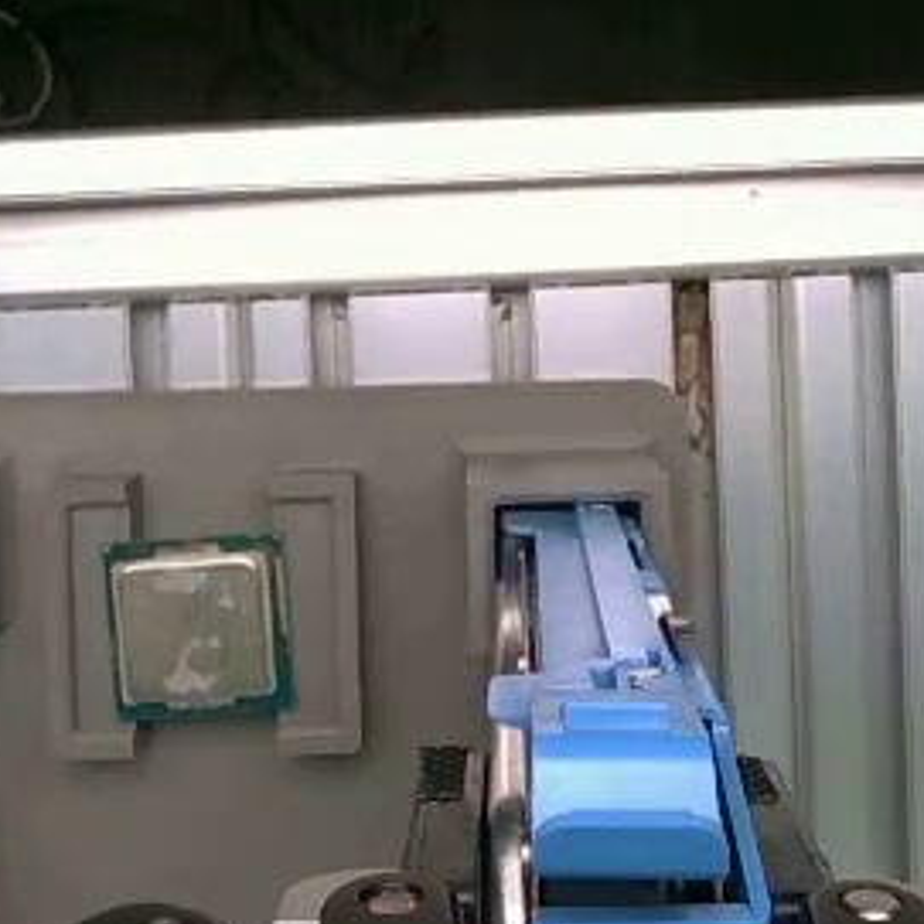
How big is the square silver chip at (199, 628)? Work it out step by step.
Real span ≈ 3.5 cm
Endpoints: (112, 634), (279, 623)
Span in pixels = √((279 − 112)² + (634 − 623)²) = 167 px
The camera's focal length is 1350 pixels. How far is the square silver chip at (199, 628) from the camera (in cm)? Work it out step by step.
Depth = focal length × real span / span in pixels = 1350 × 3.5 / 167 = 28.3 cm
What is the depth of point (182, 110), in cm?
112.8
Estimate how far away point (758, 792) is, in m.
0.138
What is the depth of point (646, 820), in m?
0.116
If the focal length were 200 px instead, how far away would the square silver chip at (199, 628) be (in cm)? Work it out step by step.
Depth = focal length × real span / span in pixels = 200 × 3.5 / 167 = 4.2 cm
